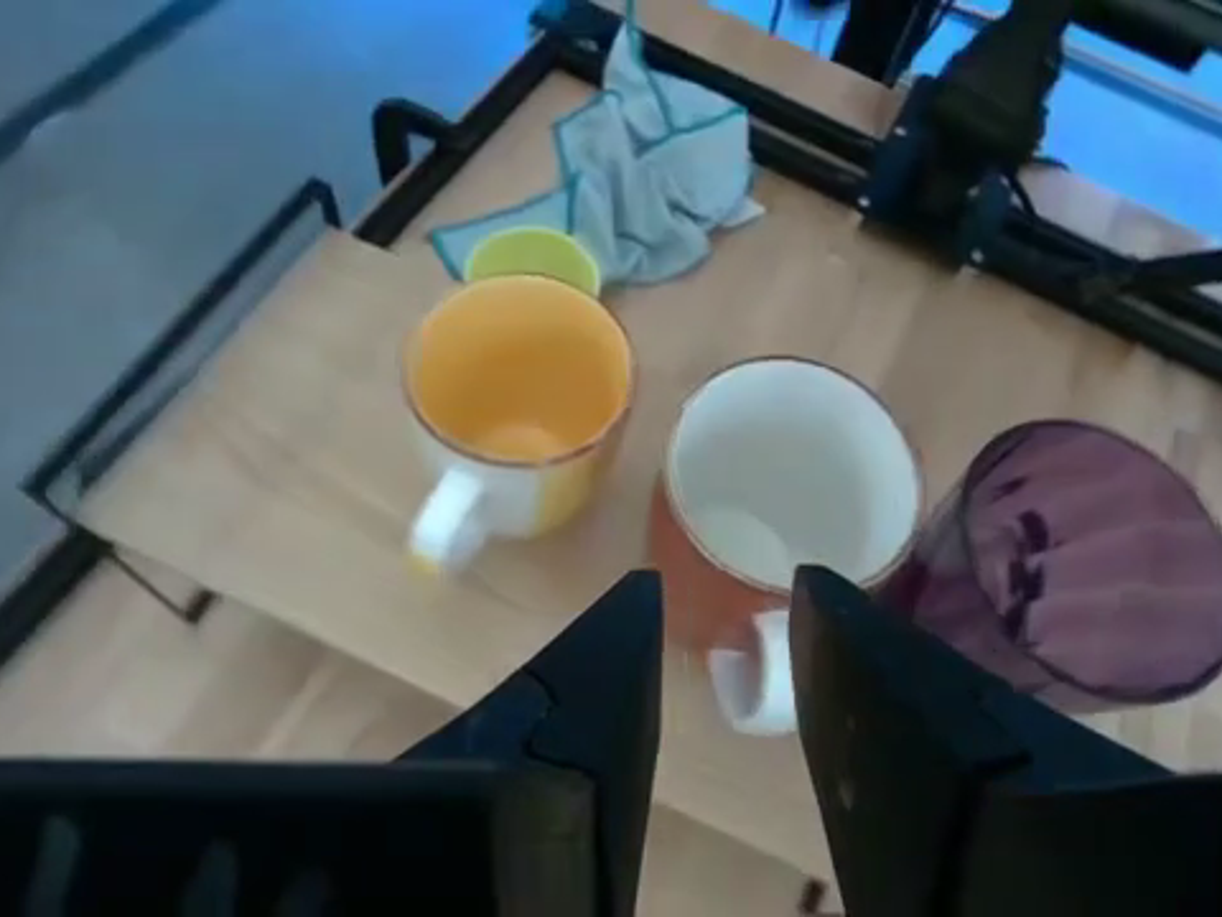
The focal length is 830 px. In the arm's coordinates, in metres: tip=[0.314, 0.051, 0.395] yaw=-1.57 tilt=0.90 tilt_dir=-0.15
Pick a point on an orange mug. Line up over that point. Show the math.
Orange mug: at (790, 485)
Going straight down, the gripper lands at: (544, 870)
Offset right in the image ~ 0.067 m
Offset up in the image ~ 0.109 m
Image right, in the arm's axes = (cos(yaw), sin(yaw)) = (cos(-1.57), sin(-1.57)) = (0.001, -1.000)
Image up, in the arm's axes = (-sin(yaw), cos(yaw)) = (1.000, 0.001)
Move = offset right * image right + offset up * image up = 0.067 * (0.001, -1.000) + 0.109 * (1.000, 0.001) = (0.109, -0.067) m
Target = tip + move = (0.314, 0.051) + (0.109, -0.067) = (0.423, -0.016) m
Length of the move = sqrt(0.109**2 + (-0.067)**2) = 0.128 m
Lined up to begin with (within 0.02 m)? 0.128 >= 0.02, so no
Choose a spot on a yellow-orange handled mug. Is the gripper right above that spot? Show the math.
Yellow-orange handled mug: at (520, 365)
Going straight down, the gripper lands at: (544, 870)
Offset right in the image ~ -0.035 m
Offset up in the image ~ 0.174 m
Image right, in the arm's axes = (cos(yaw), sin(yaw)) = (cos(-1.57), sin(-1.57)) = (0.001, -1.000)
Image up, in the arm's axes = (-sin(yaw), cos(yaw)) = (1.000, 0.001)
Move = offset right * image right + offset up * image up = -0.035 * (0.001, -1.000) + 0.174 * (1.000, 0.001) = (0.174, 0.035) m
Target = tip + move = (0.314, 0.051) + (0.174, 0.035) = (0.488, 0.086) m
Length of the move = sqrt(0.174**2 + 0.035**2) = 0.177 m
Lined up (within 0.02 m)? 0.177 >= 0.02, so no
